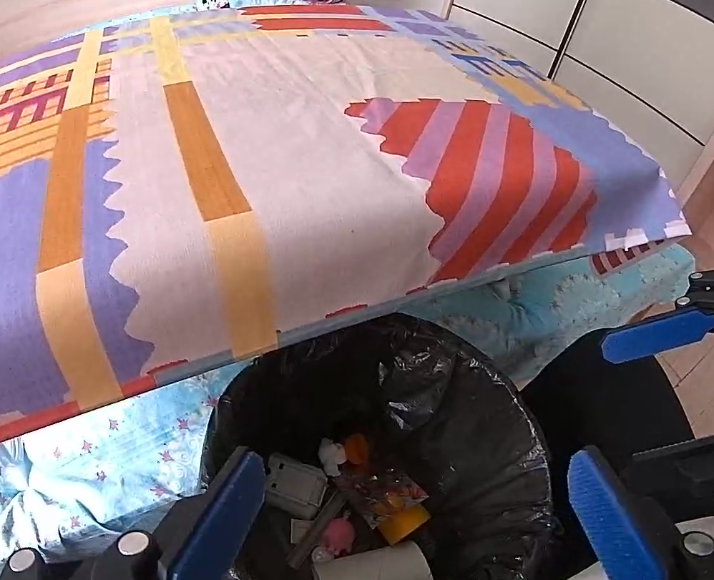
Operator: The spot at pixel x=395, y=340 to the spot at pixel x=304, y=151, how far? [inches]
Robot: 6.0
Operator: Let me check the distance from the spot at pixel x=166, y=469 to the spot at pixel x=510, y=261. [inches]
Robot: 14.3
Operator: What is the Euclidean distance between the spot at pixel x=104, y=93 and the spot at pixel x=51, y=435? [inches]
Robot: 13.1
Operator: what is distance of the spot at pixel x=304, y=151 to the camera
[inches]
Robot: 10.3
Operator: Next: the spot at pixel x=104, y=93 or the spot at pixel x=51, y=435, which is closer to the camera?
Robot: spot at pixel x=104, y=93
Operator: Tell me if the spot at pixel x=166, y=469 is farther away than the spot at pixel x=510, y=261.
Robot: yes
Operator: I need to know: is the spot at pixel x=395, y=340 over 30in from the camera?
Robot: no
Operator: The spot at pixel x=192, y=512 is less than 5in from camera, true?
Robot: yes
